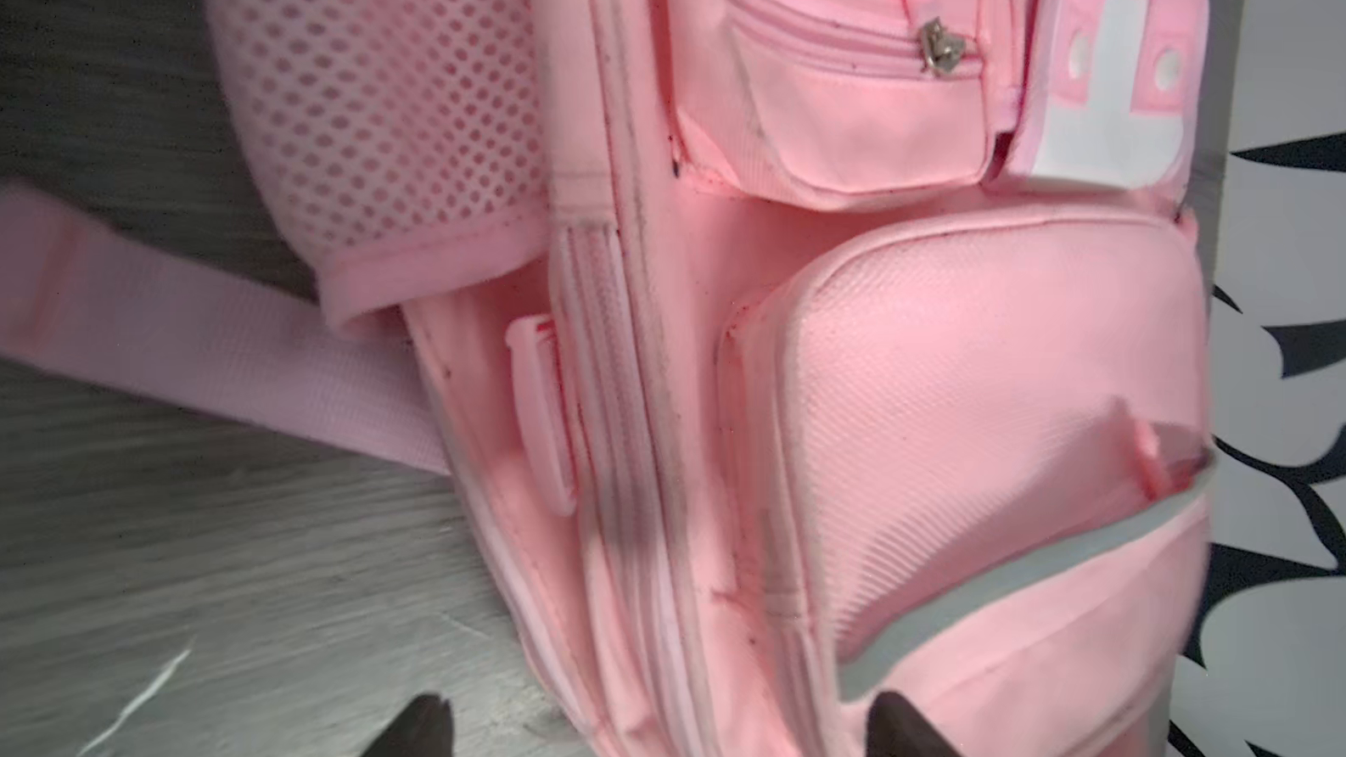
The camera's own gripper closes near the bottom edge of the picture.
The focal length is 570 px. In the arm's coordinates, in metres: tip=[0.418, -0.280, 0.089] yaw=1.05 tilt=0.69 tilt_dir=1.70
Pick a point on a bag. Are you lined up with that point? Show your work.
Bag: pixel (747, 187)
Going straight down, the gripper lands at: (498, 596)
Error right in the image ≈ 0.032 m
Error up in the image ≈ 0.091 m
Image right, in the arm's axes = (cos(yaw), sin(yaw)) = (cos(1.05), sin(1.05)) = (0.498, 0.867)
Image up, in the arm's axes = (-sin(yaw), cos(yaw)) = (-0.867, 0.498)
Move = error right × image right + error up × image up = 0.032 × (0.498, 0.867) + 0.091 × (-0.867, 0.498) = (-0.063, 0.073) m
New position = tip + move = (0.418, -0.280) + (-0.063, 0.073) = (0.355, -0.207) m
Length of the move = √((-0.063)² + 0.073²) = 0.096 m
Lined up (within 0.02 m)? 0.096 ≥ 0.02, so no
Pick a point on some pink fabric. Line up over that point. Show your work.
Pink fabric: pixel (63, 297)
Going straight down, the gripper lands at: (498, 596)
Error right in the image ≈ -0.079 m
Error up in the image ≈ 0.069 m
Image right, in the arm's axes = (cos(yaw), sin(yaw)) = (cos(1.05), sin(1.05)) = (0.498, 0.867)
Image up, in the arm's axes = (-sin(yaw), cos(yaw)) = (-0.867, 0.498)
Move = error right × image right + error up × image up = -0.079 × (0.498, 0.867) + 0.069 × (-0.867, 0.498) = (-0.099, -0.034) m
New position = tip + move = (0.418, -0.280) + (-0.099, -0.034) = (0.319, -0.314) m
Length of the move = √((-0.099)² + (-0.034)²) = 0.105 m
Lined up before the move (within 0.02 m)? 0.105 ≥ 0.02, so no
